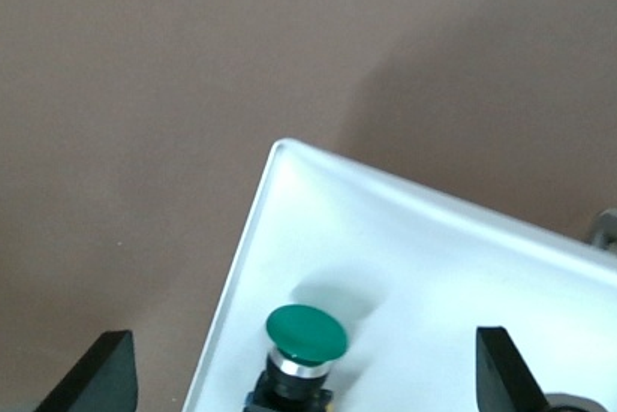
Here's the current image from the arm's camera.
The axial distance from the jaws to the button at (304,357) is 7.5 centimetres.
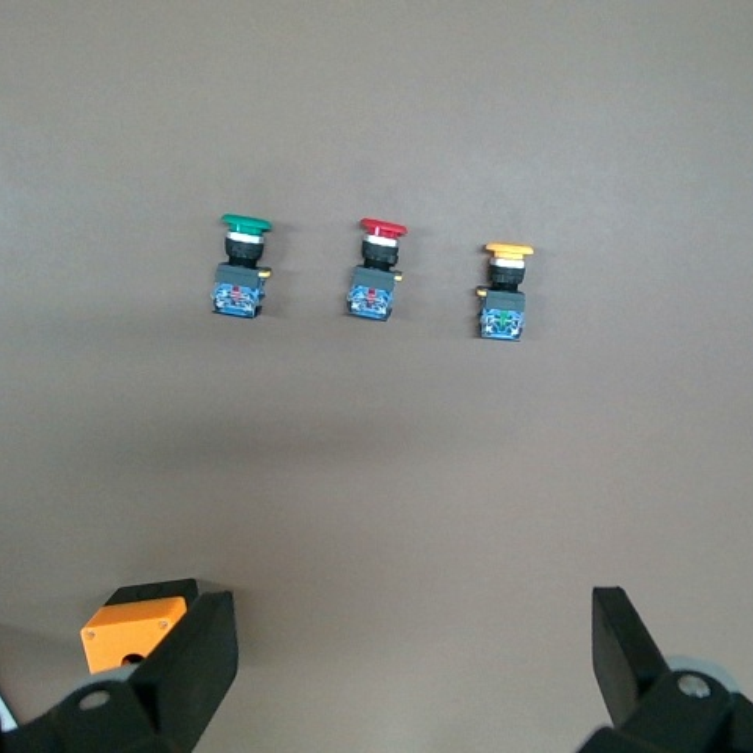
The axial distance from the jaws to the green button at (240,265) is 32.8 centimetres.
